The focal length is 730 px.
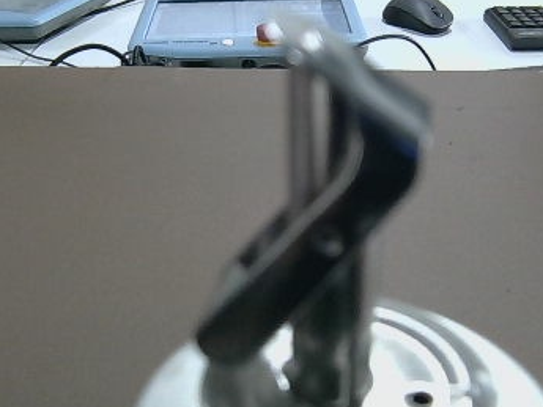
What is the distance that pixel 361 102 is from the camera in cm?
13.7

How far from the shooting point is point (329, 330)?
0.143m

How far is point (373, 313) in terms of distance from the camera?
0.494ft

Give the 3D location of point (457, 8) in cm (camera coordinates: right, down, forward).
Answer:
(28.1, -29.5, 110.2)

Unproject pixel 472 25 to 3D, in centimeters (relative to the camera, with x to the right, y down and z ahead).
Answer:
(28.6, -25.2, 103.4)

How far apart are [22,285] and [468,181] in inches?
10.79

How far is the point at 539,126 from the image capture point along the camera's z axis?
53.0 cm

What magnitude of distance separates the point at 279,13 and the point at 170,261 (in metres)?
0.674

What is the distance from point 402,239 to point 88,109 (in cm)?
27.8

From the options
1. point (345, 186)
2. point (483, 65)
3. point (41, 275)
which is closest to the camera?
point (345, 186)

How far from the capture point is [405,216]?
1.408 feet

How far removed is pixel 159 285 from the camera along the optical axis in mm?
374

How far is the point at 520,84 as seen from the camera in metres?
0.599

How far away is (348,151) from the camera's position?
0.140 metres

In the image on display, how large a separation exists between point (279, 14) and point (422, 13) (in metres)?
0.201

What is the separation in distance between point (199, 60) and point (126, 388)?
0.617 meters

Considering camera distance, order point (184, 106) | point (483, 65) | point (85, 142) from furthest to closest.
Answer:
1. point (483, 65)
2. point (184, 106)
3. point (85, 142)

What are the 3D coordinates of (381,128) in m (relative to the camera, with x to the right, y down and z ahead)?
(0.021, -0.014, 0.136)

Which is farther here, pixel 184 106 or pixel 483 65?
pixel 483 65

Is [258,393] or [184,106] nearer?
[258,393]

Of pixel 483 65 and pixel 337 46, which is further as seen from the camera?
pixel 483 65

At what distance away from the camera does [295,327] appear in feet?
0.477

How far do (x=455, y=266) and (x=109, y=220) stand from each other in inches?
7.81
